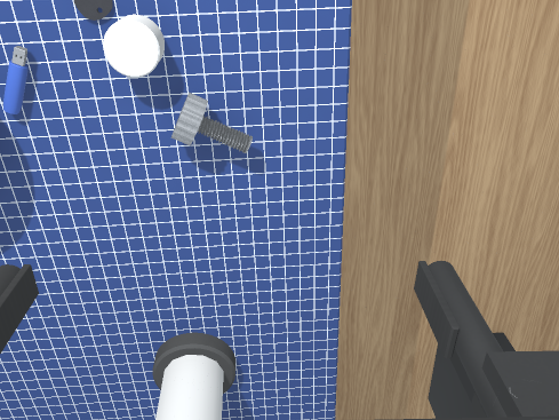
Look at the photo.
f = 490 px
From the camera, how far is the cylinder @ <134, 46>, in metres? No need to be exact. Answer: around 0.35m
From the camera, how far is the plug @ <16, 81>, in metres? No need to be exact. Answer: around 0.37m
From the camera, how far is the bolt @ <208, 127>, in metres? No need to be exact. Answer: around 0.39m
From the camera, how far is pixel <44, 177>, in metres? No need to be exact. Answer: around 0.43m
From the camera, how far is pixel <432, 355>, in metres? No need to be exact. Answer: around 1.83m
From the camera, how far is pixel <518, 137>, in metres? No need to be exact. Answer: around 1.42m
